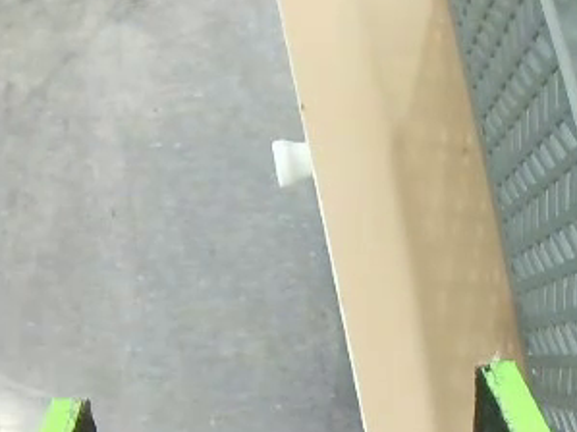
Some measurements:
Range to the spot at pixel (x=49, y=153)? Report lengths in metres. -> Around 1.26 m
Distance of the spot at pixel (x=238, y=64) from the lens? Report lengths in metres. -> Around 1.28 m
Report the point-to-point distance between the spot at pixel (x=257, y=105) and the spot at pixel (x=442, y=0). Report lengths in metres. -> Around 0.92 m
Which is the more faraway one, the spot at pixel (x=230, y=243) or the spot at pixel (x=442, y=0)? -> The spot at pixel (x=230, y=243)
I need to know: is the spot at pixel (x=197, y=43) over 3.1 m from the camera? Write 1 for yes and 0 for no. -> 0
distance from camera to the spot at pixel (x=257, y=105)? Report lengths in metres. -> Around 1.27 m
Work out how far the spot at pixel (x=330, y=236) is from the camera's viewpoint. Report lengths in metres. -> Around 0.33 m
